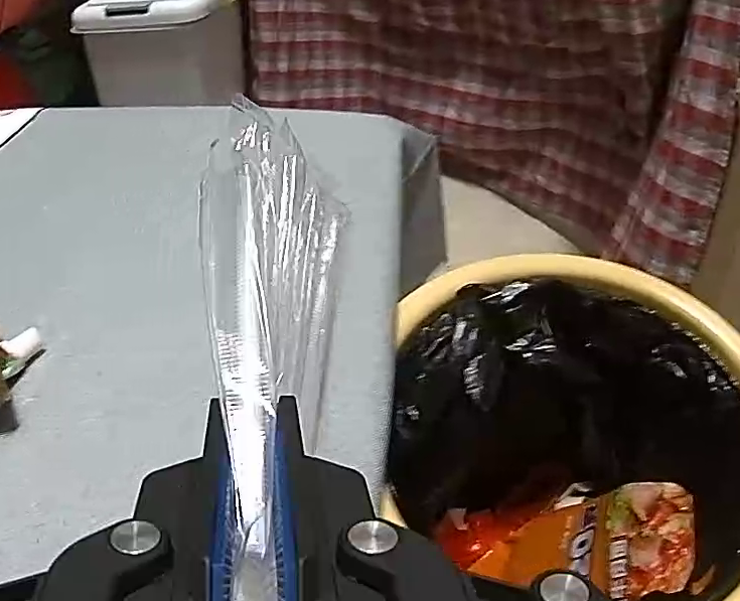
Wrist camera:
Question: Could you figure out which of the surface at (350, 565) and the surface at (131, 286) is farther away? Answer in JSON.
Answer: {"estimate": "surface at (131, 286)"}

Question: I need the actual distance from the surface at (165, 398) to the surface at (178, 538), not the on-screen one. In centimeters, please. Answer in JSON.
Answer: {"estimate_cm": 21.5}

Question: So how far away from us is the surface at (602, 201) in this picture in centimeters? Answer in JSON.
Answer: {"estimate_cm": 82.0}

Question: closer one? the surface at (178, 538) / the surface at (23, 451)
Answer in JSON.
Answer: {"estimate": "surface at (178, 538)"}

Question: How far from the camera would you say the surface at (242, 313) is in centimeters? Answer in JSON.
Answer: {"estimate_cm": 12.6}

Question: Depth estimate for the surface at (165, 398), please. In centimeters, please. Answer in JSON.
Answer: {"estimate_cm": 28.3}

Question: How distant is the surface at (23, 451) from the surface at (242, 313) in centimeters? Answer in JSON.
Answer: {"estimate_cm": 19.6}

